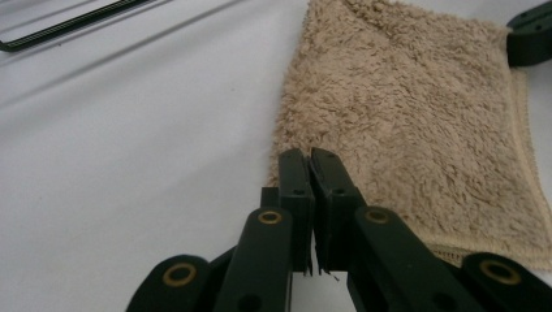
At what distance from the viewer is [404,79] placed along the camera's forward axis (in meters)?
0.14

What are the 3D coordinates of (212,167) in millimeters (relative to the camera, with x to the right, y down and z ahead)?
(-29, 5, 128)

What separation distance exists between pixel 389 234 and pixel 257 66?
117mm

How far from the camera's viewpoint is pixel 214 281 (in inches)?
2.41

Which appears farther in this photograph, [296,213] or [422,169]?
[422,169]

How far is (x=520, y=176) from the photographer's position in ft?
0.40

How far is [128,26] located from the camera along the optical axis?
149mm

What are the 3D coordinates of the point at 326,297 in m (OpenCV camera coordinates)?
(0.020, 0.057, 0.114)

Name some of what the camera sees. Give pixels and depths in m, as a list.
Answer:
- towel (415, 122): 0.128 m

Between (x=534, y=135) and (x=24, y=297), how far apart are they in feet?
0.85

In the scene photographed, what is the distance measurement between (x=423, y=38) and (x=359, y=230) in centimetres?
14.4

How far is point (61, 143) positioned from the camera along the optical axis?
12.1 centimetres

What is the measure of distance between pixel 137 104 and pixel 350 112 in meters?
0.10

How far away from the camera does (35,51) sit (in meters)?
0.14

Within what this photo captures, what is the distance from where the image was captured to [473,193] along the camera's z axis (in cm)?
11.2

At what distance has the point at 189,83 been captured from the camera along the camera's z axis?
0.466 ft

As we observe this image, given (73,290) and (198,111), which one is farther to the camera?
(198,111)

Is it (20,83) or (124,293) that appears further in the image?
(20,83)
